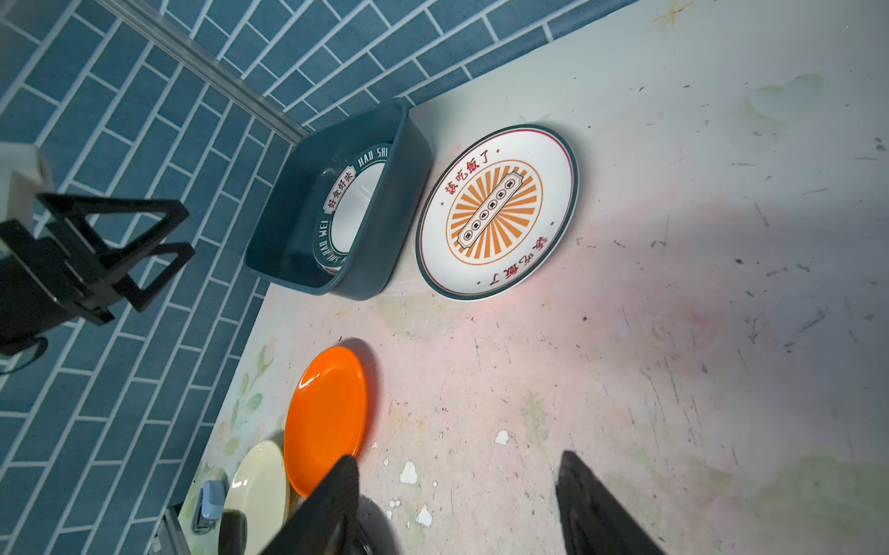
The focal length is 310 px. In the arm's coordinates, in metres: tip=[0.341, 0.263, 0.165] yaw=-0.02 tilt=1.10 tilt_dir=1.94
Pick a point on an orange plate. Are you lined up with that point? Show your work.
Orange plate: at (328, 405)
Where the gripper would land, going straight down: (592, 470)
Gap right in the image ~ -0.287 m
Gap up in the image ~ 0.067 m
Image right, in the arm's axes = (cos(yaw), sin(yaw)) = (cos(-0.02), sin(-0.02)) = (1.000, -0.020)
Image up, in the arm's axes = (-sin(yaw), cos(yaw)) = (0.020, 1.000)
Move = gap right * image right + gap up * image up = -0.287 * (1.000, -0.020) + 0.067 * (0.020, 1.000) = (-0.286, 0.073) m
New position = tip + move = (0.341, 0.263) + (-0.286, 0.073) = (0.055, 0.336) m
Length of the move = sqrt((-0.286)**2 + 0.073**2) = 0.295 m
Lined up (within 0.02 m)? 0.295 >= 0.02, so no
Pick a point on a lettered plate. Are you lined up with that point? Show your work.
Lettered plate: at (498, 209)
Where the gripper would land, going straight down: (592, 470)
Gap right in the image ~ -0.039 m
Gap up in the image ~ 0.220 m
Image right, in the arm's axes = (cos(yaw), sin(yaw)) = (cos(-0.02), sin(-0.02)) = (1.000, -0.020)
Image up, in the arm's axes = (-sin(yaw), cos(yaw)) = (0.020, 1.000)
Move = gap right * image right + gap up * image up = -0.039 * (1.000, -0.020) + 0.220 * (0.020, 1.000) = (-0.035, 0.221) m
New position = tip + move = (0.341, 0.263) + (-0.035, 0.221) = (0.306, 0.484) m
Length of the move = sqrt((-0.035)**2 + 0.221**2) = 0.224 m
Lined up (within 0.02 m)? 0.224 >= 0.02, so no
